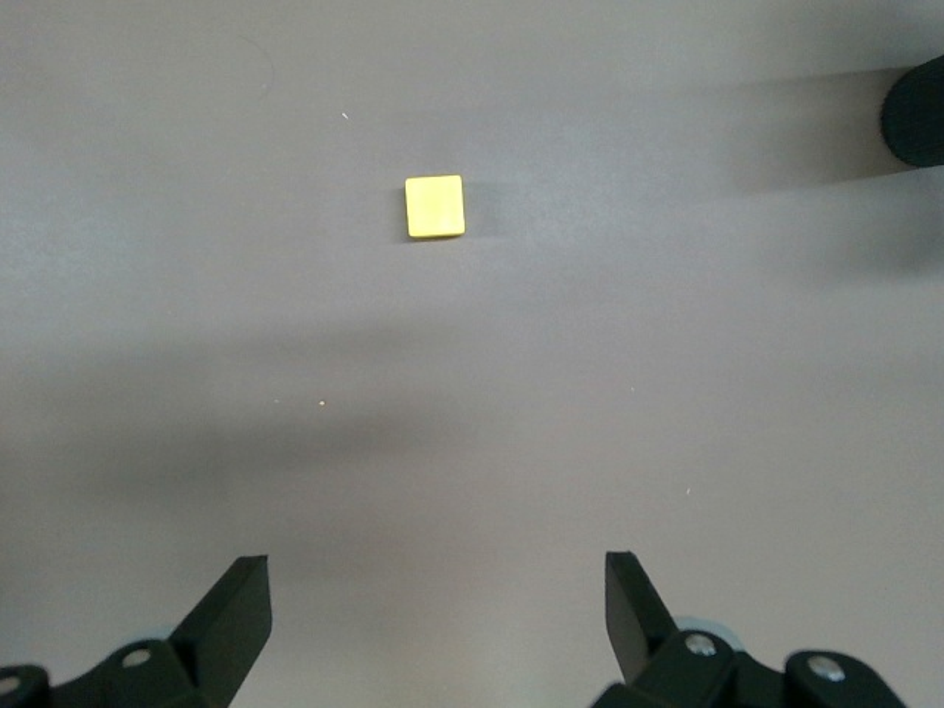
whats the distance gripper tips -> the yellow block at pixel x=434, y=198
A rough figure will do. 0.40m
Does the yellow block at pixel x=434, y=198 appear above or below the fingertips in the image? above
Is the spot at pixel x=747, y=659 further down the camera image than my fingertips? yes
